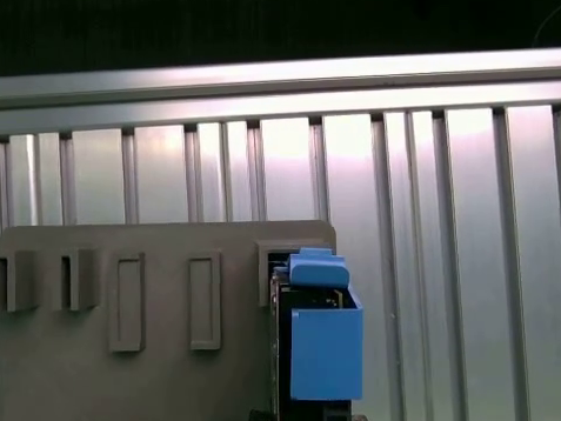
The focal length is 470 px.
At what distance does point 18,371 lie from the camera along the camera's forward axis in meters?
0.28

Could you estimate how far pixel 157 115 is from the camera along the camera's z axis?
0.30 m

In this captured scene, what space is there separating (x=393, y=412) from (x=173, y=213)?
7.35 inches

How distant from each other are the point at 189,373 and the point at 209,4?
103.6 cm

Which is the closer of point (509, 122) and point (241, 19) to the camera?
point (509, 122)

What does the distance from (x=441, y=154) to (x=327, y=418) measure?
22.0 cm

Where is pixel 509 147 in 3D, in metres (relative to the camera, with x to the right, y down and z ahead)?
(0.148, -0.041, 0.301)

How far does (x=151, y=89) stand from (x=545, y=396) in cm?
31.8

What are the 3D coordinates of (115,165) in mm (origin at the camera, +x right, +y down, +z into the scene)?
(-103, -28, 293)

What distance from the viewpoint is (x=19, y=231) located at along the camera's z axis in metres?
0.28

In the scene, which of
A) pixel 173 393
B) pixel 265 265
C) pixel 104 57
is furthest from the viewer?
pixel 104 57

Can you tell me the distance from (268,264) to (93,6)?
3.586ft

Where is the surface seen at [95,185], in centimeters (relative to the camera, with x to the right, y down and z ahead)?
(-11.6, -1.6, 29.2)

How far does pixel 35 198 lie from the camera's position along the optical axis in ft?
0.95

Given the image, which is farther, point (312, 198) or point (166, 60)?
point (166, 60)

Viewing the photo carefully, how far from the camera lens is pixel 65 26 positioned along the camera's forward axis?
1.11 meters

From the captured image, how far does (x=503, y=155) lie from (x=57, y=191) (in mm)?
286

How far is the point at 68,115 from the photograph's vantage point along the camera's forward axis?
0.965 feet

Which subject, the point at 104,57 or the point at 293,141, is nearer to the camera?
the point at 293,141

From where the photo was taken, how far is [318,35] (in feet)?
3.67

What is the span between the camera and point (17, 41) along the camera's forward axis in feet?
3.62

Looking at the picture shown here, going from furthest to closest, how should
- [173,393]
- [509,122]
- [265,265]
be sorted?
[509,122] > [173,393] > [265,265]

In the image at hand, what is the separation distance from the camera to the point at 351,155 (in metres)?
0.30
